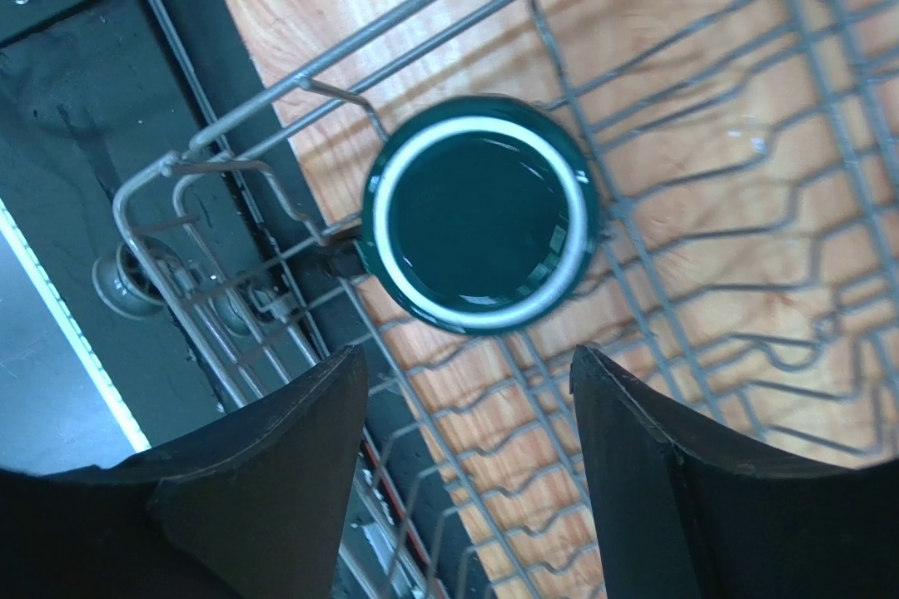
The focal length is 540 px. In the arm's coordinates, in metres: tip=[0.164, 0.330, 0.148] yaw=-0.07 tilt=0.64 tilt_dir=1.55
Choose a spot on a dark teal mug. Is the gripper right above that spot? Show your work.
Dark teal mug: pixel (475, 235)
Spot straight below the gripper: (474, 321)
Gap right in the image ~ 0.000 m
Gap up in the image ~ 0.029 m
Image right, in the arm's axes = (cos(yaw), sin(yaw)) = (cos(-0.07), sin(-0.07)) = (0.998, -0.070)
Image up, in the arm's axes = (-sin(yaw), cos(yaw)) = (0.070, 0.998)
Move = gap right * image right + gap up * image up = 0.000 * (0.998, -0.070) + 0.029 * (0.070, 0.998) = (0.002, 0.029) m
Target = tip + move = (0.164, 0.330) + (0.002, 0.029) = (0.166, 0.359) m
Length of the move = sqrt(0.002**2 + 0.029**2) = 0.029 m
Lined up (within 0.02 m)? 0.029 >= 0.02, so no
